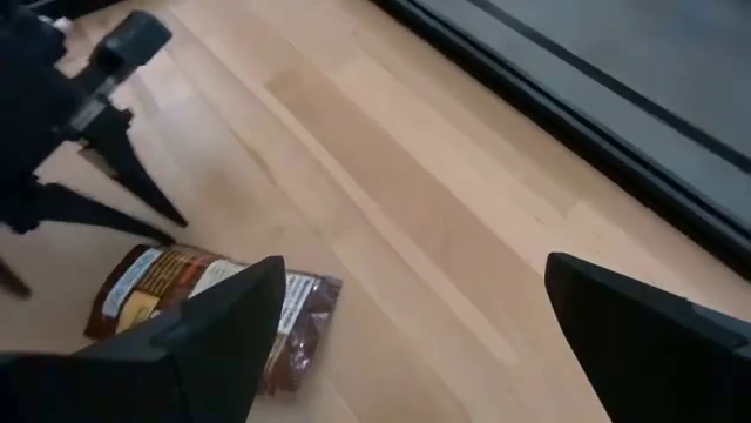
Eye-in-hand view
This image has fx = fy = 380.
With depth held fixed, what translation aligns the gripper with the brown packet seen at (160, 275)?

Left 13.1 cm and down 5.4 cm

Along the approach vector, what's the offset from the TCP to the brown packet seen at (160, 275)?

9.2 cm

